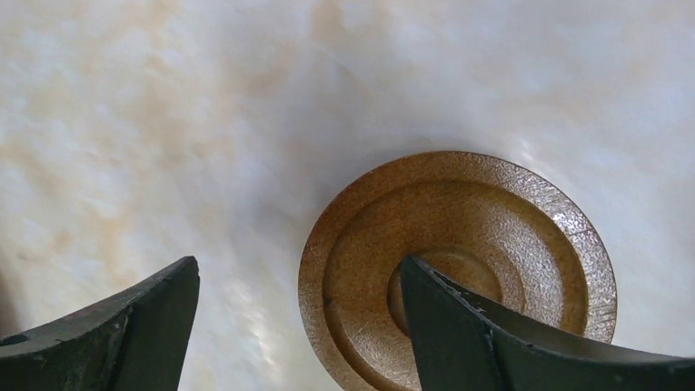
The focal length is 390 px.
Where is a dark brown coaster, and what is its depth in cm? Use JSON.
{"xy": [455, 207], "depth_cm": 14.2}
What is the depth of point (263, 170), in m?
0.165
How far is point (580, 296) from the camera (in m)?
0.134
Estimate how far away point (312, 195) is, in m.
0.161
